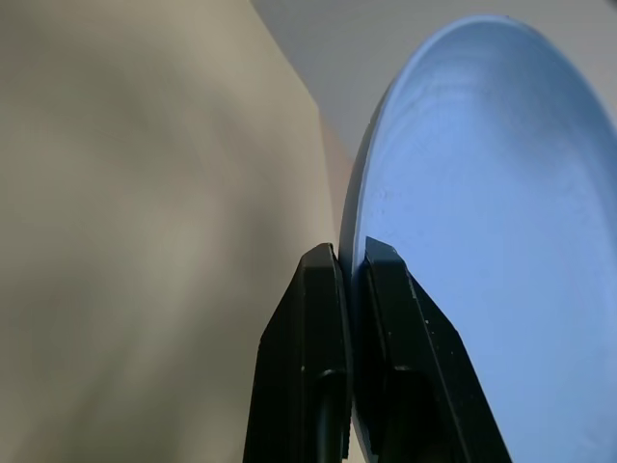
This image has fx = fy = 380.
Query: Where along the depth axis is the spot at pixel (269, 334), counting from the camera? I need it in cm.
Result: 6.8 cm
Query: hey which is further back, the spot at pixel (586, 228) or the spot at pixel (527, 68)
Result: the spot at pixel (586, 228)
Query: Estimate how far from the lens the spot at pixel (507, 65) is. I need it in cm.
Result: 14.8 cm
Query: Work out how far the spot at pixel (324, 282) is from the camera's viewpoint. I need it in cm.
Result: 7.3 cm
